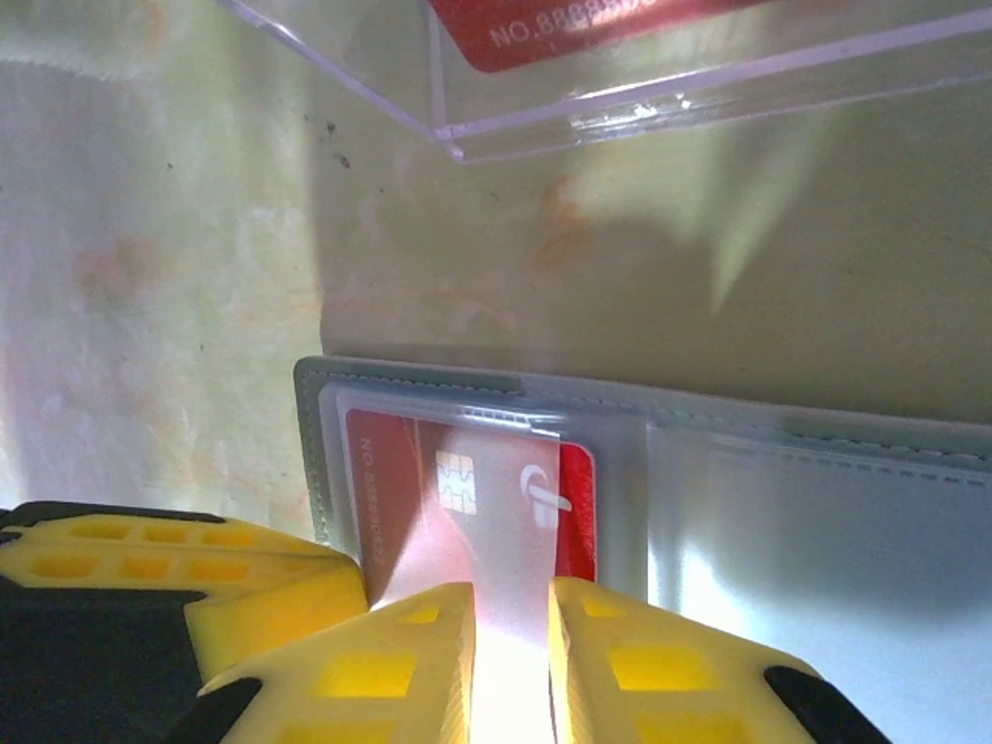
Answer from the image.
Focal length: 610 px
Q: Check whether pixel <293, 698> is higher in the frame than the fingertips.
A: No.
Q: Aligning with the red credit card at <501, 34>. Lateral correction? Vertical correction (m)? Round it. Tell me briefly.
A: The move is 0.00 meters left and 0.08 meters up.
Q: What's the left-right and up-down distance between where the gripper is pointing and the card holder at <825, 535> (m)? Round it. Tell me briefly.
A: Just 0.04 meters right and 0.02 meters up.
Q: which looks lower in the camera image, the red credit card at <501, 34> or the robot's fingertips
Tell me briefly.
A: In the camera image, the robot's fingertips appear lower than the red credit card at <501, 34>.
